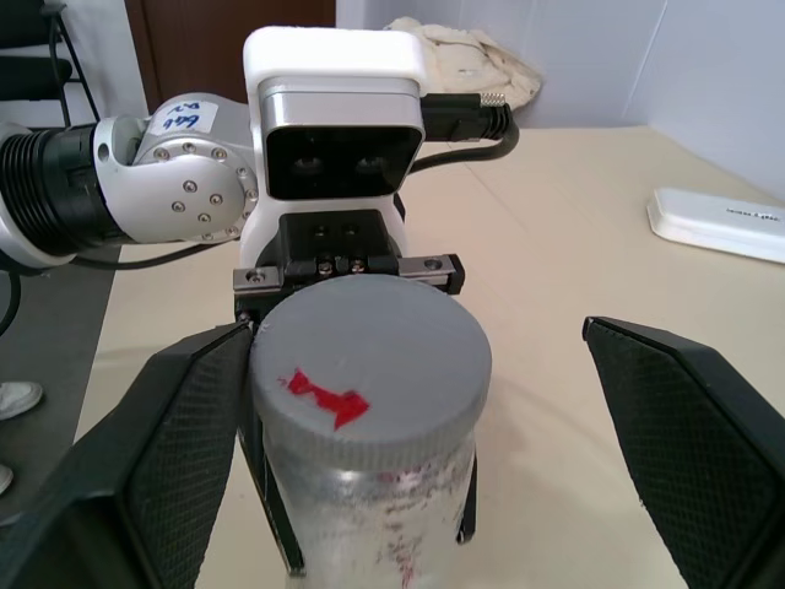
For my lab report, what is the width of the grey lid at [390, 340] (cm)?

4.5 cm.

